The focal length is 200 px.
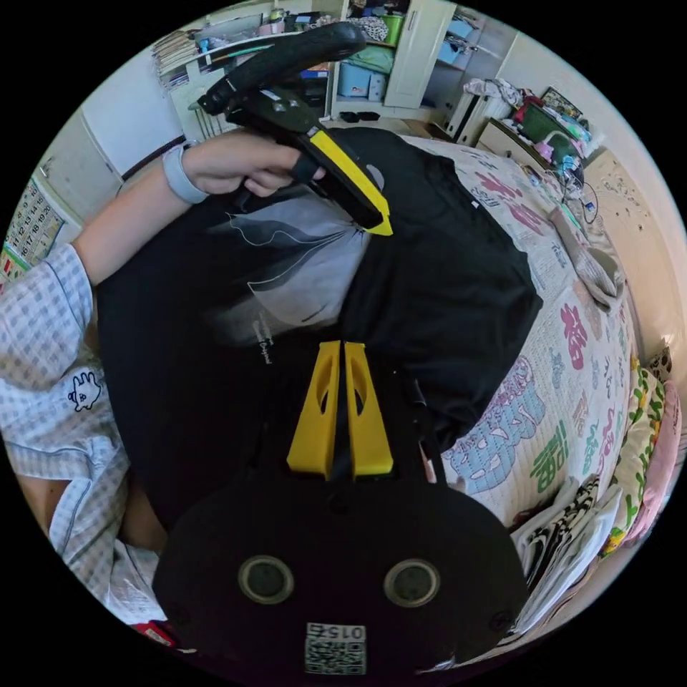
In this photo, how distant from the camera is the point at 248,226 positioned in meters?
0.202

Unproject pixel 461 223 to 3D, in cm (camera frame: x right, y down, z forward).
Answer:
(16.8, -17.8, 22.4)

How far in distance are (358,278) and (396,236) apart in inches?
3.03

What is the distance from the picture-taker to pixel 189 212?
0.188 m

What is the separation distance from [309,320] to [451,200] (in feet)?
0.936

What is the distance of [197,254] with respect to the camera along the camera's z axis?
0.187 meters

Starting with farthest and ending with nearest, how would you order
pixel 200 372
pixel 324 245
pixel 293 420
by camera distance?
1. pixel 324 245
2. pixel 200 372
3. pixel 293 420

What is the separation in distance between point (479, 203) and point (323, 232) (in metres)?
0.277

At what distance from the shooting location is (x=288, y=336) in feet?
0.599

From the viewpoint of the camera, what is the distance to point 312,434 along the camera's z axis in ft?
0.220

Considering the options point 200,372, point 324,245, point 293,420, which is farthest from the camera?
point 324,245

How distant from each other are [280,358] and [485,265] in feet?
0.900

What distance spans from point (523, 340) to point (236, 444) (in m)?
0.352

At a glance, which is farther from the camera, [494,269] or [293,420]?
[494,269]

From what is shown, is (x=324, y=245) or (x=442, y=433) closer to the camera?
(x=442, y=433)

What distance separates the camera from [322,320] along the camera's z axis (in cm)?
18.8

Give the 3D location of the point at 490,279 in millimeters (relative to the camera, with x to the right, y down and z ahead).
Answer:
(189, -89, 209)

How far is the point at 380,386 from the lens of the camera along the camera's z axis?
0.087 meters

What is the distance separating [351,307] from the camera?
0.621 feet

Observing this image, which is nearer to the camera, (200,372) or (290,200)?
(200,372)

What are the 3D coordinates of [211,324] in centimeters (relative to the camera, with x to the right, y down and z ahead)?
(-13.5, -2.5, 17.7)

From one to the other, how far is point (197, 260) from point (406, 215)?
261mm

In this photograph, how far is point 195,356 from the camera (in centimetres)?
17.0
